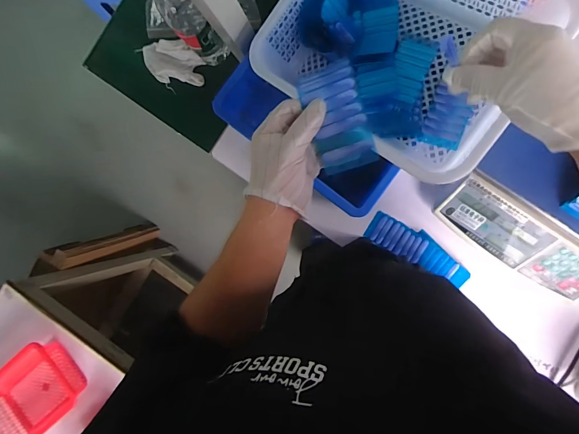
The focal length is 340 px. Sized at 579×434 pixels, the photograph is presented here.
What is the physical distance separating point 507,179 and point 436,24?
250 millimetres

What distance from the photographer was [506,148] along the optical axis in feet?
1.52

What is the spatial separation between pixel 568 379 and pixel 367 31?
0.68m

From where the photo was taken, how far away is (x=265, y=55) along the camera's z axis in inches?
20.11

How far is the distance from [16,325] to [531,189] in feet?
3.41

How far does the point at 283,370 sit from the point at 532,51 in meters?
0.30

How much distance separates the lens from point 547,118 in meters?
0.25

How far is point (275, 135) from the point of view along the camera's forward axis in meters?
0.31

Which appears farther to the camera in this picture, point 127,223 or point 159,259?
point 127,223

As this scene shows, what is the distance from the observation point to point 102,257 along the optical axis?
113.5cm

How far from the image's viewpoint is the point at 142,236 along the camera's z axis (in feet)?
4.52

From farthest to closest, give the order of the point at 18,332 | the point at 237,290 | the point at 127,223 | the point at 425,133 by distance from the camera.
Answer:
the point at 127,223 → the point at 18,332 → the point at 425,133 → the point at 237,290

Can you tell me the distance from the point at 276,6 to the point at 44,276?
2.736 feet

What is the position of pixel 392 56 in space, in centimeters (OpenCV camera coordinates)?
(15.1, -23.4, 47.8)

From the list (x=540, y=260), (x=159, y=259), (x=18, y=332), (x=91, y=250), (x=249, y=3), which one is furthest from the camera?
(x=159, y=259)

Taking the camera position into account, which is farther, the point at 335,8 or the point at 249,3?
the point at 249,3

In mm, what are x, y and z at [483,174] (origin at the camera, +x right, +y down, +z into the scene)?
(293, -64, 495)

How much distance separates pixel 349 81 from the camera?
301 millimetres

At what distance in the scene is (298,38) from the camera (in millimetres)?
534

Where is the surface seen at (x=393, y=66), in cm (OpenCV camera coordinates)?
(15.3, -22.0, 47.9)

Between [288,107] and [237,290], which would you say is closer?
[288,107]

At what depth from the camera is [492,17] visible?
16.83 inches

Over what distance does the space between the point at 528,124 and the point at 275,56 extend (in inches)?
15.11
